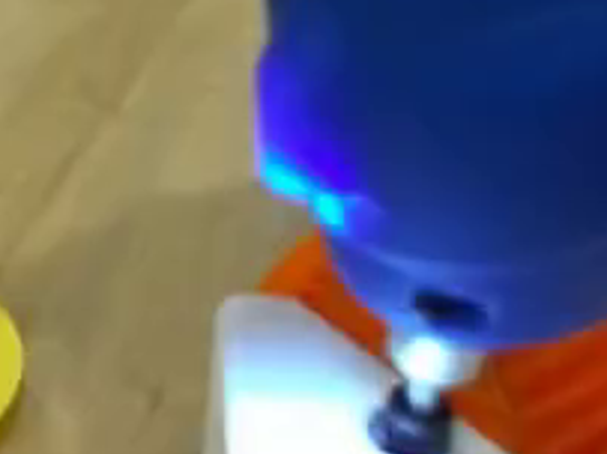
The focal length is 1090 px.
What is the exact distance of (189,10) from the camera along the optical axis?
0.592 m

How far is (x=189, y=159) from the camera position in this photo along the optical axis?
18.94 inches

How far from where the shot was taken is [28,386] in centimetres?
36.5

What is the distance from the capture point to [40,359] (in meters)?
0.376

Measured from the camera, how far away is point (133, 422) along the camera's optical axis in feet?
1.186

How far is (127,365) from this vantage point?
0.381 metres

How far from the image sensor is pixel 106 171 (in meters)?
0.467

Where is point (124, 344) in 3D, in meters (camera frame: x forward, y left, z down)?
(0.389, 0.065, 0.042)

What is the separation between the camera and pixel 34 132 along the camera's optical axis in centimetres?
48.2

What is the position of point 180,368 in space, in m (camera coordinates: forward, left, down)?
(0.384, 0.044, 0.050)

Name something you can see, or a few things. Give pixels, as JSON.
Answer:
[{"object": "screw", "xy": [420, 419]}]

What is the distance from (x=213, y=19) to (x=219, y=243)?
18.9cm
